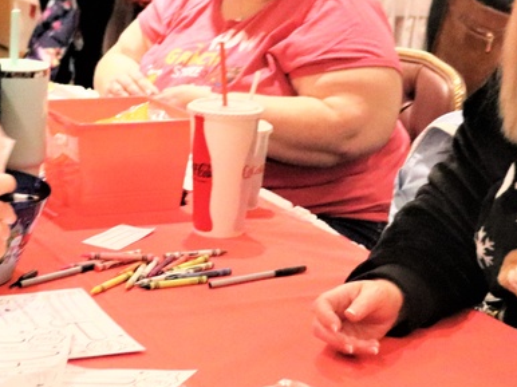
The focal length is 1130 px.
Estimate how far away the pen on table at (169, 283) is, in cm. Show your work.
Edge pixels: (139, 284), (207, 281)
True size ≈ 8.2 cm
Size in pixels = √((207 - 139)² + (284 - 281)²) = 68 px
Distance = focal length · true size / size in pixels = 1130 · 8.2 / 68 = 136.3 cm
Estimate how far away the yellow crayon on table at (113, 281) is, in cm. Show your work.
Edge pixels: (89, 292), (137, 267)
True size ≈ 6.5 cm
Size in pixels = √((137 - 89)² + (292 - 267)²) = 54 px
Distance = focal length · true size / size in pixels = 1130 · 6.5 / 54 = 136.0 cm
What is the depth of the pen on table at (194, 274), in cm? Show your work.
Edge pixels: (146, 278), (231, 270)
True size ≈ 10.5 cm
Size in pixels = √((231 - 146)² + (278 - 270)²) = 85 px
Distance = focal length · true size / size in pixels = 1130 · 10.5 / 85 = 139.6 cm
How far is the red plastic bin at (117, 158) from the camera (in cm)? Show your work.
Edge pixels: (44, 158), (189, 158)
True size ≈ 21.2 cm
Size in pixels = 189 - 44 = 145 px
Distance = focal length · true size / size in pixels = 1130 · 21.2 / 145 = 165.2 cm
